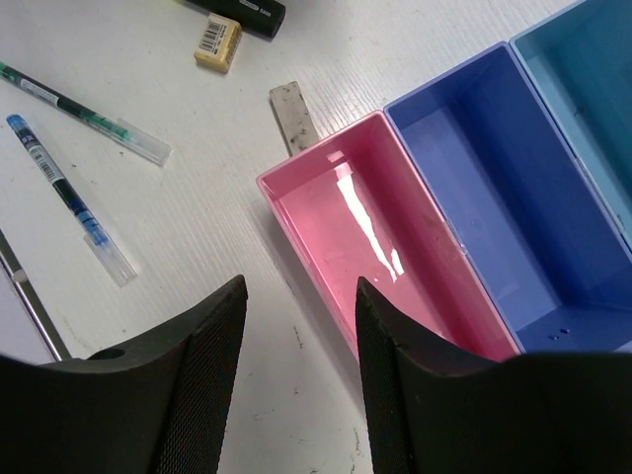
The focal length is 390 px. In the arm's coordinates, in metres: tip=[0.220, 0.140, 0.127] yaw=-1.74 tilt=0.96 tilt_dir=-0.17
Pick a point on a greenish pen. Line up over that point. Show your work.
Greenish pen: at (84, 114)
Where the gripper would land: (308, 278)
Offset right in the picture ~ -0.156 m
Offset up in the picture ~ 0.113 m
Picture right, in the arm's axes = (cos(yaw), sin(yaw)) = (cos(-1.74), sin(-1.74)) = (-0.168, -0.986)
Picture up, in the arm's axes = (-sin(yaw), cos(yaw)) = (0.986, -0.168)
Move = offset right * picture right + offset up * picture up = -0.156 * (-0.168, -0.986) + 0.113 * (0.986, -0.168) = (0.138, 0.135) m
Goal = tip + move = (0.220, 0.140) + (0.138, 0.135) = (0.358, 0.275) m
Distance to move = sqrt(0.138**2 + 0.135**2) = 0.193 m
Already lined up (within 0.02 m)? 0.193 >= 0.02, so no
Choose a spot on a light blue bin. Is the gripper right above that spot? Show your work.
Light blue bin: at (602, 59)
Where the gripper would land: (308, 278)
Offset right in the picture ~ 0.179 m
Offset up in the picture ~ 0.135 m
Picture right, in the arm's axes = (cos(yaw), sin(yaw)) = (cos(-1.74), sin(-1.74)) = (-0.168, -0.986)
Picture up, in the arm's axes = (-sin(yaw), cos(yaw)) = (0.986, -0.168)
Move = offset right * picture right + offset up * picture up = 0.179 * (-0.168, -0.986) + 0.135 * (0.986, -0.168) = (0.103, -0.199) m
Goal = tip + move = (0.220, 0.140) + (0.103, -0.199) = (0.323, -0.059) m
Distance to move = sqrt(0.103**2 + (-0.199)**2) = 0.224 m
Lined up (within 0.02 m)? 0.224 >= 0.02, so no
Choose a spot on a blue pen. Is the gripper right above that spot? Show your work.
Blue pen: at (69, 197)
Where the gripper would land: (308, 278)
Offset right in the picture ~ -0.164 m
Offset up in the picture ~ 0.054 m
Picture right, in the arm's axes = (cos(yaw), sin(yaw)) = (cos(-1.74), sin(-1.74)) = (-0.168, -0.986)
Picture up, in the arm's axes = (-sin(yaw), cos(yaw)) = (0.986, -0.168)
Move = offset right * picture right + offset up * picture up = -0.164 * (-0.168, -0.986) + 0.054 * (0.986, -0.168) = (0.081, 0.153) m
Goal = tip + move = (0.220, 0.140) + (0.081, 0.153) = (0.301, 0.293) m
Distance to move = sqrt(0.081**2 + 0.153**2) = 0.173 m
Lined up (within 0.02 m)? 0.173 >= 0.02, so no
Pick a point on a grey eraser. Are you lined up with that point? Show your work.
Grey eraser: at (293, 117)
Where the gripper would land: (308, 278)
Offset right in the picture ~ -0.010 m
Offset up in the picture ~ 0.109 m
Picture right, in the arm's axes = (cos(yaw), sin(yaw)) = (cos(-1.74), sin(-1.74)) = (-0.168, -0.986)
Picture up, in the arm's axes = (-sin(yaw), cos(yaw)) = (0.986, -0.168)
Move = offset right * picture right + offset up * picture up = -0.010 * (-0.168, -0.986) + 0.109 * (0.986, -0.168) = (0.109, -0.008) m
Goal = tip + move = (0.220, 0.140) + (0.109, -0.008) = (0.329, 0.132) m
Distance to move = sqrt(0.109**2 + (-0.008)**2) = 0.109 m
Lined up (within 0.02 m)? 0.109 >= 0.02, so no
